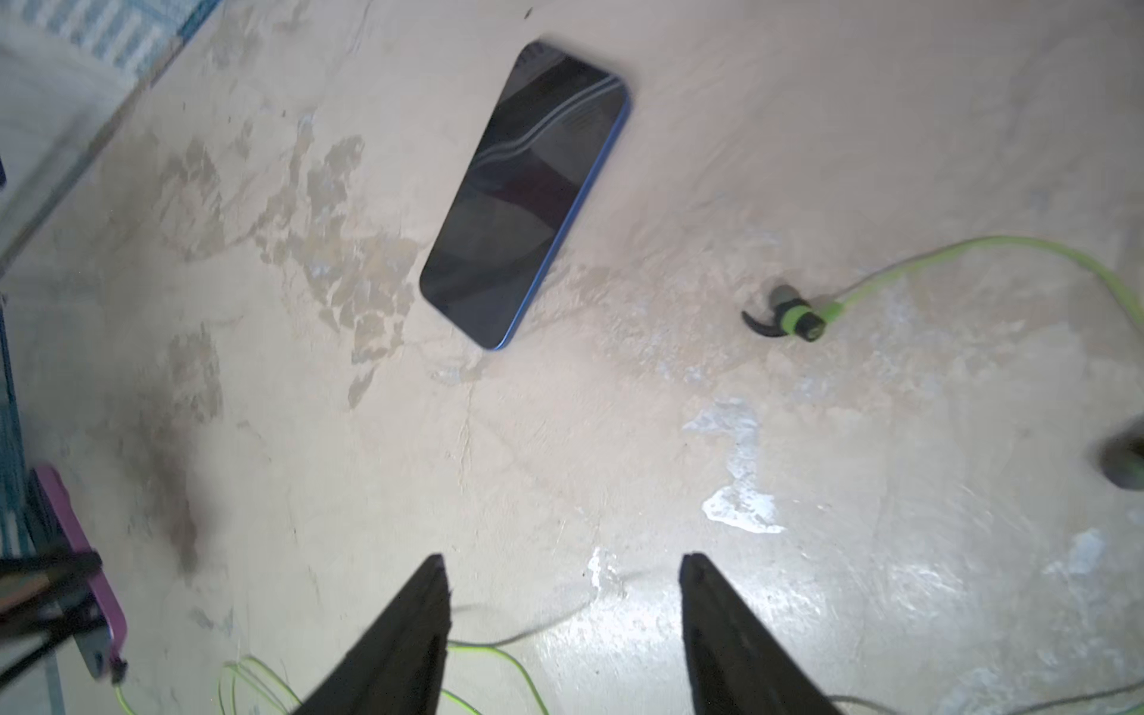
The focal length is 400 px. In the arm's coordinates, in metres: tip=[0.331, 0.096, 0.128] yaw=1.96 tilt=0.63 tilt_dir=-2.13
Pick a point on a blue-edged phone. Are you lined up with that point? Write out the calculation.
Blue-edged phone: at (527, 192)
Spot straight below the gripper: (658, 469)
Error right in the image ≈ -0.070 m
Error up in the image ≈ 0.138 m
Image right, in the arm's axes = (cos(yaw), sin(yaw)) = (cos(1.96), sin(1.96)) = (-0.379, 0.925)
Image up, in the arm's axes = (-sin(yaw), cos(yaw)) = (-0.925, -0.379)
Move = error right · image right + error up · image up = -0.070 · (-0.379, 0.925) + 0.138 · (-0.925, -0.379) = (-0.101, -0.117) m
Target = tip + move = (0.331, 0.096) + (-0.101, -0.117) = (0.230, -0.021) m
Distance to move = √((-0.101)² + (-0.117)²) = 0.155 m
Lined up (within 0.02 m)? 0.155 ≥ 0.02, so no
